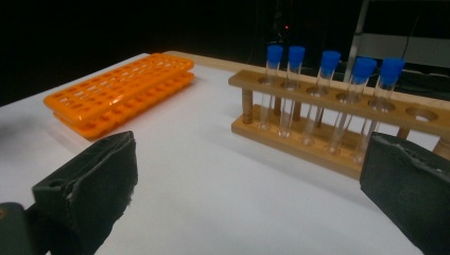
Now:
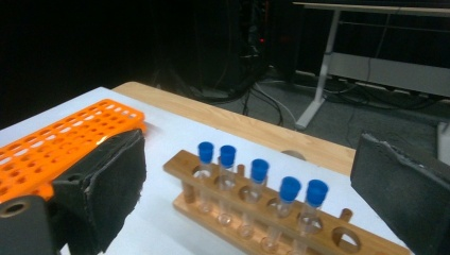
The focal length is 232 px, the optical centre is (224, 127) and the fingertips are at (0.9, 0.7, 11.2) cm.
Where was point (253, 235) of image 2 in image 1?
[314, 144]
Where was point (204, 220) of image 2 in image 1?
[263, 135]
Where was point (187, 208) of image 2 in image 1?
[246, 127]
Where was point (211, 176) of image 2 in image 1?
[277, 82]
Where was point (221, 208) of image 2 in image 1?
[280, 126]
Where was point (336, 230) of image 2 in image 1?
[410, 110]
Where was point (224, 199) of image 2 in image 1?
[293, 95]
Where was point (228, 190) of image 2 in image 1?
[296, 90]
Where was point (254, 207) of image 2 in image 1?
[323, 99]
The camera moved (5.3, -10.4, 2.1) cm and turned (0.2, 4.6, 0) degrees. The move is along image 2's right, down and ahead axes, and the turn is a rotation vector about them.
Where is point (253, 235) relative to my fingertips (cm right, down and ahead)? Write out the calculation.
Same point in image 1: (314, 144)
Lens distortion: small
Corrected for the turn = (314, 144) rotated by (-0.2, -4.6, 0) degrees = (293, 144)
Disparity in y = 144 − 235 = -91 px
Pixels from centre = 144 − 127 = 17 px
Depth = (focal length × move down − pixels from centre × move ahead) ÷ disparity = (232 × (-10.4) − 17 × 2.1) ÷ (-91) = (-2412.8 − 35.7) ÷ (-91) = -2448.5 ÷ (-91) = 26.9 cm
Right of the camera ≈ 3.4 cm
Down from the camera ≈ 12.7 cm
From the fingertips = (right, down, depth) − fingertips = (3.4, 12.7, 26.9) − (0.9, 0.7, 11.2) = (2.5, 12.0, 15.7) cm
If I closed now, would that point be between the fingertips? no
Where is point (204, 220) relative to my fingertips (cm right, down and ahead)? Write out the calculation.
Same point in image 1: (263, 135)
Lens distortion: small
Corrected for the turn = (263, 135) rotated by (-0.2, -4.6, 0) degrees = (244, 136)
Disparity in y = 136 − 220 = -84 px
Pixels from centre = 136 − 127 = 9 px
Depth = (focal length × move down − pixels from centre × move ahead) ÷ disparity = (232 × (-10.4) − 9 × 2.1) ÷ (-84) = (-2412.8 − 18.9) ÷ (-84) = -2431.7 ÷ (-84) = 28.9 cm
Right of the camera = (x − centre x) × depth ÷ focal length = (204 − 224) × 28.9 ÷ 232 = -2.5 cm
Down from the camera = (y − centre y) × depth ÷ focal length = (220 − 127) × 28.9 ÷ 232 = 11.6 cm
From the fingertips = (right, down, depth) − fingertips = (-2.5, 11.6, 28.9) − (0.9, 0.7, 11.2) = (-3.4, 10.9, 17.7) cm
If I closed now, would that point be between the fingertips? no
